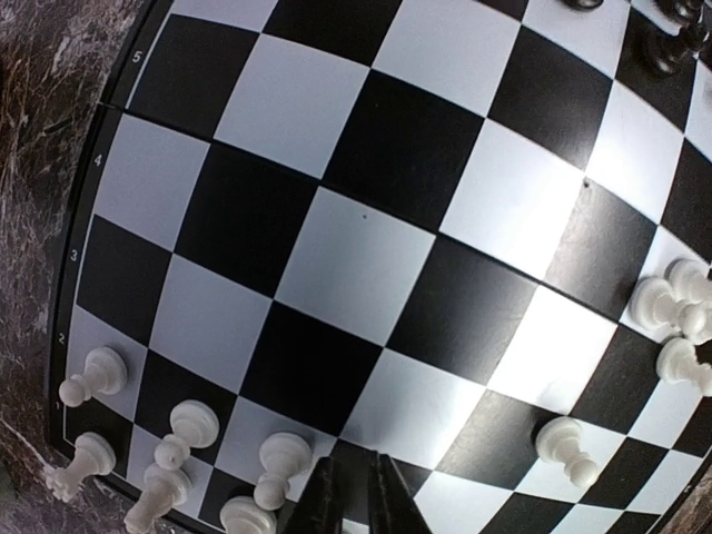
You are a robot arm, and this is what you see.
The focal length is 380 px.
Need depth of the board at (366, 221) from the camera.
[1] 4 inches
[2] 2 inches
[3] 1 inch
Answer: 1
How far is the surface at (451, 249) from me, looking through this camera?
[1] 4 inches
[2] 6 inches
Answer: 1
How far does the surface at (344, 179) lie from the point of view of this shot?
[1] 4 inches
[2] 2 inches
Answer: 1
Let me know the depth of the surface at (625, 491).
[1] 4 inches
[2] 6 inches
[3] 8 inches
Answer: 1
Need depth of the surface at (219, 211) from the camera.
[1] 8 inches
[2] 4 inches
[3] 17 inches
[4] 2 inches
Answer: 2
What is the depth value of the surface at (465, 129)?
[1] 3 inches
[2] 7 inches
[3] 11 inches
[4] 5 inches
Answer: 1
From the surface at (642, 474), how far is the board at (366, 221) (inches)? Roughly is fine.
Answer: 6 inches
